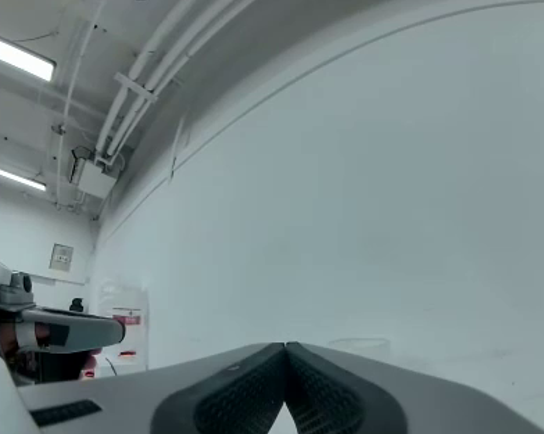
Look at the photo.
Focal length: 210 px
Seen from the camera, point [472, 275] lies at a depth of 12.1 in.
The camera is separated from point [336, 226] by 21.9 in.
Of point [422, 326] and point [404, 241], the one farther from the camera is point [404, 241].
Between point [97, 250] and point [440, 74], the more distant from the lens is point [97, 250].
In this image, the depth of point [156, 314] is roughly 42.9 in.
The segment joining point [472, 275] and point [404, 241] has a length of 6.6 in.
